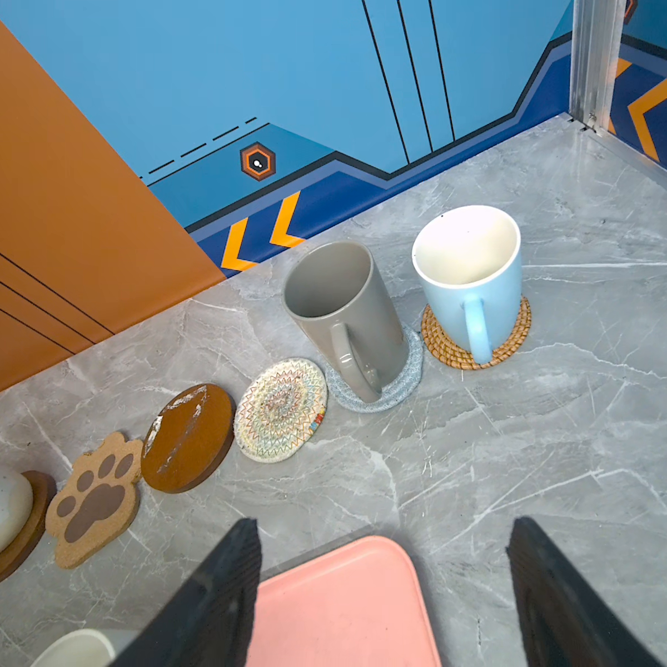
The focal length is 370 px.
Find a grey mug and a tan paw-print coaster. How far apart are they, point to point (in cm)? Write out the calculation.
Grey mug: pixel (360, 313), depth: about 28.8 cm
Tan paw-print coaster: pixel (97, 501), depth: about 39.1 cm
Gap across the image: about 33.6 cm
Depth gap = 39.1 - 28.8 = 10.3 cm
Straight-line distance = sqrt(gap across the image^2 + depth gap^2) = sqrt(33.6^2 + 10.3^2) = 35.1 cm
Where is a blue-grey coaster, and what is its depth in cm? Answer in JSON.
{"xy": [397, 390], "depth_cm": 35.7}
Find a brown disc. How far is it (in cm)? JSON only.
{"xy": [189, 434], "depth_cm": 39.7}
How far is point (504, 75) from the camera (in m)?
0.504
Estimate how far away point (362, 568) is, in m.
0.283
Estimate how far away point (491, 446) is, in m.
0.308
